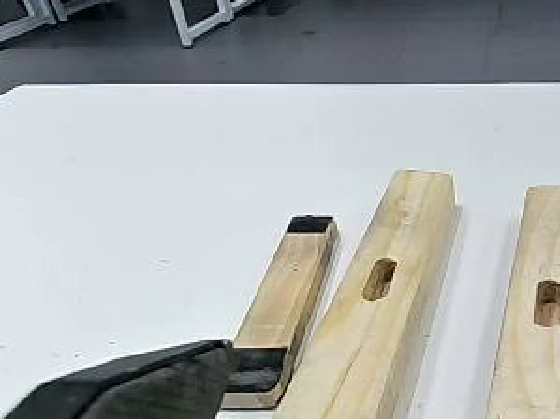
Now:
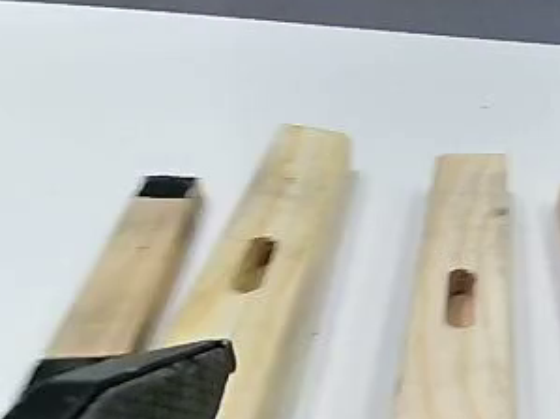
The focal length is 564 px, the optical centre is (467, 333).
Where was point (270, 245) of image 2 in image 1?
[392, 266]
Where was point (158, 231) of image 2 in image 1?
[304, 257]
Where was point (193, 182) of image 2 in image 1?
[330, 220]
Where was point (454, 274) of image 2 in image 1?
[542, 284]
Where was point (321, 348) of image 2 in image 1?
[433, 346]
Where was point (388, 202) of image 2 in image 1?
[488, 228]
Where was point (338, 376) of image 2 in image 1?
[447, 368]
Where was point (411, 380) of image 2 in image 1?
[507, 366]
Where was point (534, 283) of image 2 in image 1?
out of view
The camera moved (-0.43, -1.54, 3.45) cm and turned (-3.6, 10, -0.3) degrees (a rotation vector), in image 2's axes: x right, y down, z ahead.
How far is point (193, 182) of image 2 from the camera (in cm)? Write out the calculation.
Match in image 1: (330, 220)
Lens distortion: small
With the camera's turn undone = (330, 220) rotated by (3.6, -10, 0.3) degrees = (218, 173)
Disparity in x = 218 - 193 = 25 px
Pixels from centre = 218 - 467 = -249 px
Depth = (focal length · move right - pixels from centre · move ahead) / disparity = (564 · (-0.43) - (-249) · 3.45) / 25 = (-242.52 - (-859.05)) / 25 = 616.53 / 25 = 24.7 cm
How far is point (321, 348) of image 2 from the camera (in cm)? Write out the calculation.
Match in image 1: (433, 346)
Lens distortion: small
With the camera's turn undone = (433, 346) rotated by (3.6, -10, 0.3) degrees = (332, 310)
Disparity in y = 310 - 348 = -38 px
Pixels from centre = 310 - 333 = -23 px
Depth = (focal length · move down - pixels from centre · move ahead) / disparity = (564 · (-1.54) - (-23) · 3.45) / (-38) = (-868.56 - (-79.35)) / (-38) = -789.21 / (-38) = 20.8 cm
